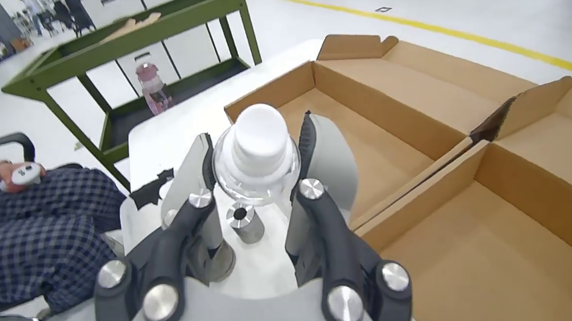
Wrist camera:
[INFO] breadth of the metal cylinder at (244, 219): 0.034 m.
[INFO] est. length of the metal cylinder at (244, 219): 0.060 m.
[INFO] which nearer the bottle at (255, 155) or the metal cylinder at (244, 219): The bottle.
